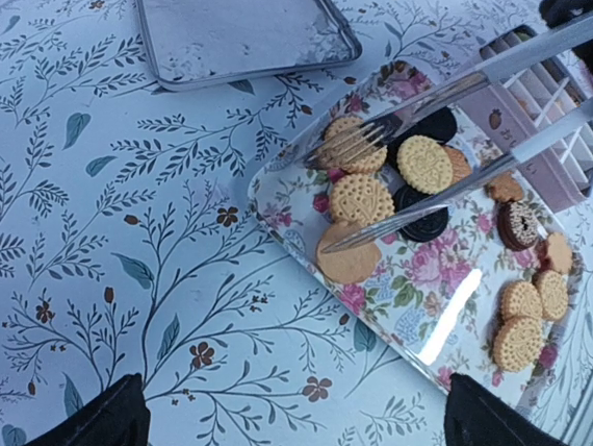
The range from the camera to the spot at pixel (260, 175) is 22.7 centimetres.
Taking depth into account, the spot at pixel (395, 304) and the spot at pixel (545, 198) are 20.2 centimetres apart.
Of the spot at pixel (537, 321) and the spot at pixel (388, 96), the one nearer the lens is the spot at pixel (537, 321).
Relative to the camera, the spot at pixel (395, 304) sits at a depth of 23.7 centimetres.
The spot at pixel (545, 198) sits 29.1 centimetres from the camera.
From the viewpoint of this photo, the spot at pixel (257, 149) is 25.0 centimetres away.
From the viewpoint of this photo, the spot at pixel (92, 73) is 23.5 centimetres away.
